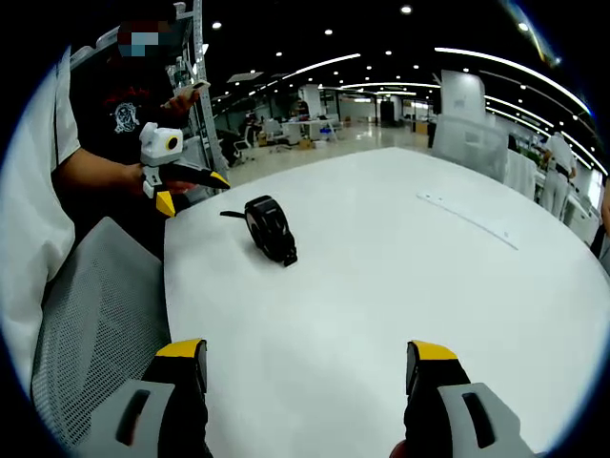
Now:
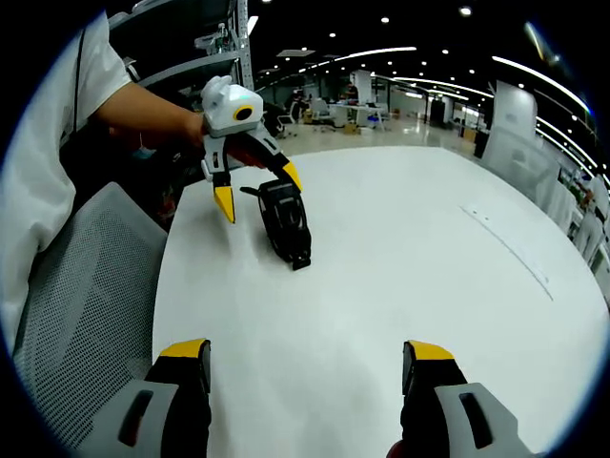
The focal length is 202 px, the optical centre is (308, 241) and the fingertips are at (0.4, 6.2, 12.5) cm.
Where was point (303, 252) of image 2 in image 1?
[290, 250]
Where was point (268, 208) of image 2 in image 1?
[256, 219]
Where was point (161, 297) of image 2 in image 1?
[170, 312]
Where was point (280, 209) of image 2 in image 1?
[267, 218]
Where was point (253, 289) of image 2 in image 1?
[249, 289]
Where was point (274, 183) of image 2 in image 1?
[259, 200]
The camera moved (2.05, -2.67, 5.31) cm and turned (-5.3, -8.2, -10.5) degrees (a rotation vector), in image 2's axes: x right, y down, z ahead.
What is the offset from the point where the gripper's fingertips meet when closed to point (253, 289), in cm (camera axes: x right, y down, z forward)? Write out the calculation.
Same point in image 1: (249, 289)
Lens distortion: small
With the camera's turn undone = (249, 289) rotated by (5.3, 8.2, 10.5) degrees = (274, 260)
Shift in y = 260 - 289 = -29 px
Pixels from centre = 260 - 241 = 19 px
Depth = (focal length * move down - pixels from centre * move ahead) / shift = (202 * (-2.67) - 19 * 5.31) / (-29) = (-539.34 - 100.89) / (-29) = -640.23 / (-29) = 22.1 cm
Right of the camera ~ -6.3 cm
Down from the camera ~ 5.5 cm
Offset = (right, down, depth) - fingertips = (-6.3, 5.5, 22.1) - (0.4, 6.2, 12.5) = (-6.7, -0.7, 9.6) cm
Between the fingers? no
